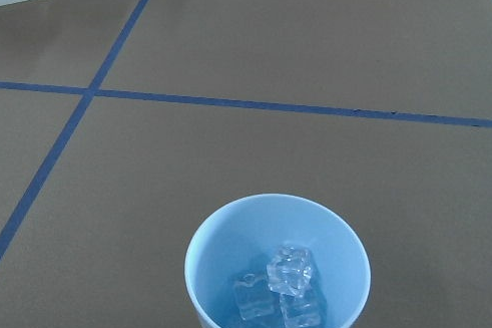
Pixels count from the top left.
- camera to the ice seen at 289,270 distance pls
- 228 millimeters.
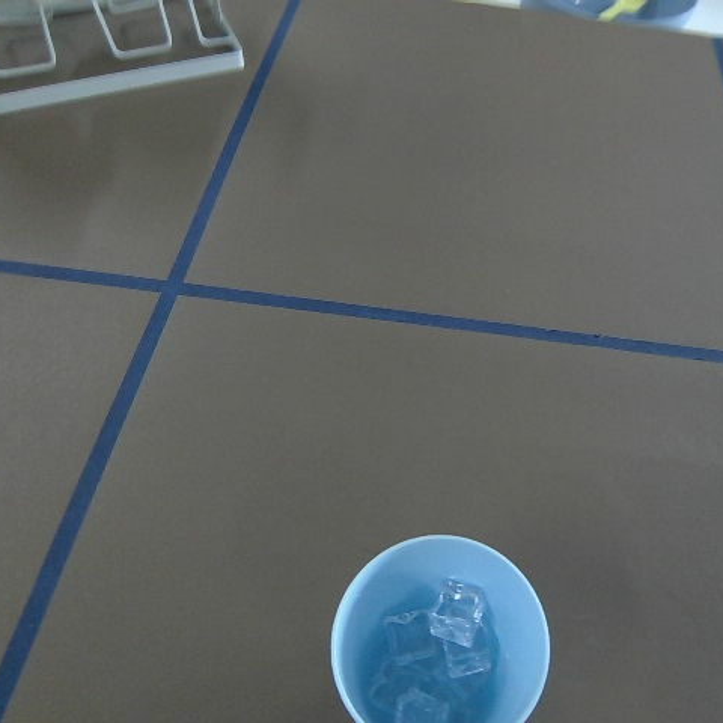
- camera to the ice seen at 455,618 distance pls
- 289 millimeters.
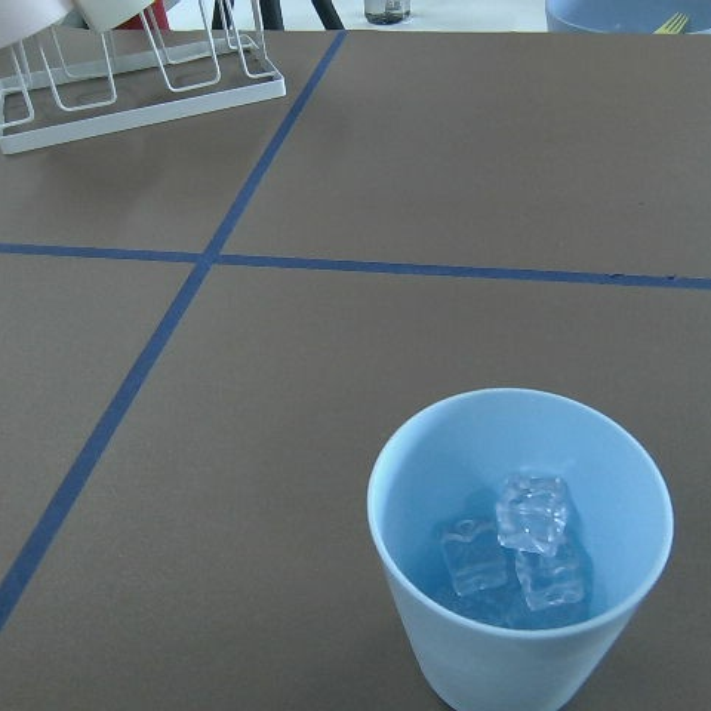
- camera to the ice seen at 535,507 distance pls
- 212 millimeters.
